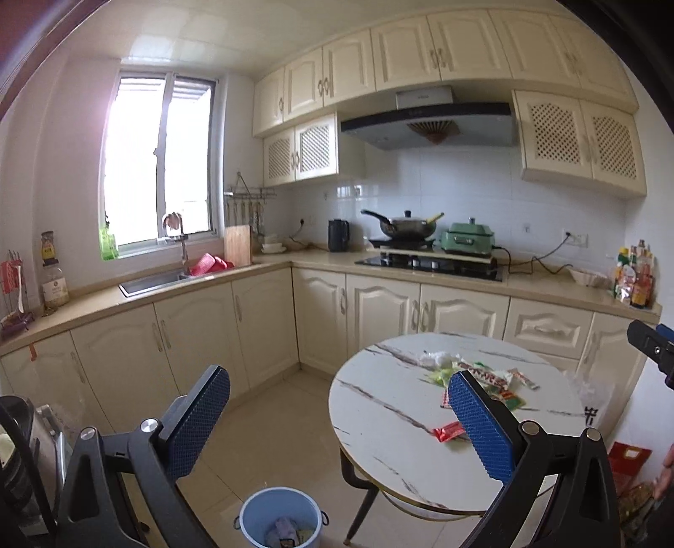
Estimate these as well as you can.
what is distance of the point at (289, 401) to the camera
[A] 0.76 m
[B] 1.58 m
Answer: B
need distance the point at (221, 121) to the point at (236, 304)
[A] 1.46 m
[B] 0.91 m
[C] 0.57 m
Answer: A
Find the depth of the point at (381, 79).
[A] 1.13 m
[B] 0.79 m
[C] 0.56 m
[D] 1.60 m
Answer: A
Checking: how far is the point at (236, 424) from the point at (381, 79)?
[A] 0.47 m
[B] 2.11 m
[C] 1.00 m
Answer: B
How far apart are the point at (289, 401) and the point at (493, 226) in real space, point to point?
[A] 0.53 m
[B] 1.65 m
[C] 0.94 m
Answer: B
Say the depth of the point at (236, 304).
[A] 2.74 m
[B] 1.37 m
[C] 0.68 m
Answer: B
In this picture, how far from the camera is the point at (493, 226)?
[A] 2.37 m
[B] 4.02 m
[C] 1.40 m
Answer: C
